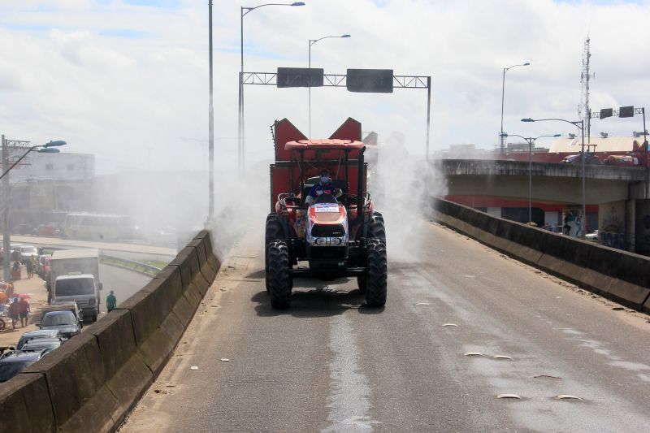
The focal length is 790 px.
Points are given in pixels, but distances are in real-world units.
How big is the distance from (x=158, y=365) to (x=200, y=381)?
67 centimetres

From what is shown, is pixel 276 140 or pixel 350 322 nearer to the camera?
pixel 350 322

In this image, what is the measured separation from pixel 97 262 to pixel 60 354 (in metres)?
41.8

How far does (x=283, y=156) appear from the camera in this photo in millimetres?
18641

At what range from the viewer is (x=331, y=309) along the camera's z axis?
14.3 m

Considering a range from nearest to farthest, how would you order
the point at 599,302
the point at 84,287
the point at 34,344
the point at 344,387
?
the point at 344,387 < the point at 599,302 < the point at 34,344 < the point at 84,287

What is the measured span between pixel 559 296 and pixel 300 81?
4080cm

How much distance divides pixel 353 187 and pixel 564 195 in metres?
46.9

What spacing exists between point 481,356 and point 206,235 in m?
10.4

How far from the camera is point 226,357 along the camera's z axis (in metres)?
10.9

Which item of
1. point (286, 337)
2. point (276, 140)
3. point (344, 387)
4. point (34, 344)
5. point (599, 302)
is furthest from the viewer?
point (34, 344)

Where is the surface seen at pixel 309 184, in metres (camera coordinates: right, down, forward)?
(-0.30, -0.63, 15.70)

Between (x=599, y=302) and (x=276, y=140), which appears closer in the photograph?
(x=599, y=302)

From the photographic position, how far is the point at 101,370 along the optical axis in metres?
7.88

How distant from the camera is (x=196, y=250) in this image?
1692cm

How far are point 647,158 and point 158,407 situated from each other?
70053 mm

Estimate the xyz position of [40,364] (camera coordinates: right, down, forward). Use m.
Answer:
(-2.43, 1.26, 6.71)

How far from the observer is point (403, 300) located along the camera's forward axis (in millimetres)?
15078

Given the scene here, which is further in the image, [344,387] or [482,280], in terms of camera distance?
[482,280]

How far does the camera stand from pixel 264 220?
3338 centimetres

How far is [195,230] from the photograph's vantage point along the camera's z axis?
39094 mm

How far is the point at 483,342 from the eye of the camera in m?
11.4

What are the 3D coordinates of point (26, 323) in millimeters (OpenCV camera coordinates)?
(-14742, 5295, 38906)
